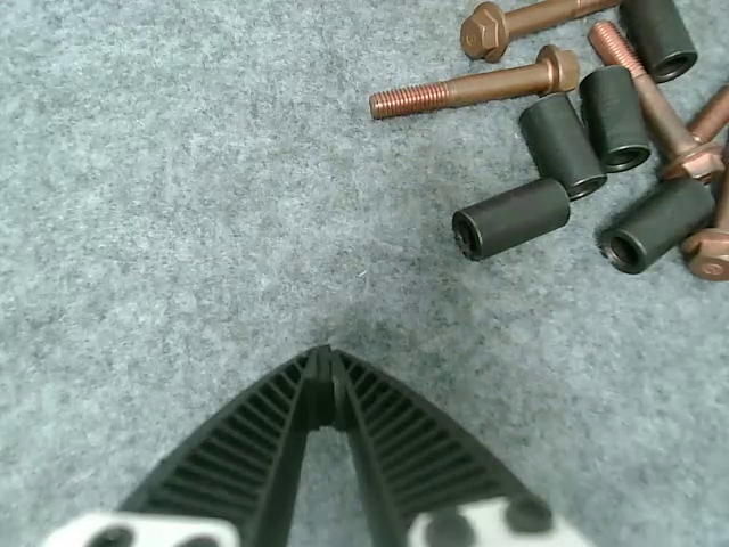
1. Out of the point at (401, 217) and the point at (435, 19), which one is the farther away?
point at (435, 19)
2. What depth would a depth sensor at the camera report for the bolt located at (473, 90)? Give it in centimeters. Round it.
19
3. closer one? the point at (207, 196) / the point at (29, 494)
point at (29, 494)
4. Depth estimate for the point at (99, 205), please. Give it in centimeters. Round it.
17
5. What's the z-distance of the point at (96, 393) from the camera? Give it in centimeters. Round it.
15
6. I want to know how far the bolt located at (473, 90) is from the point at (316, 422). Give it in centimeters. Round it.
13
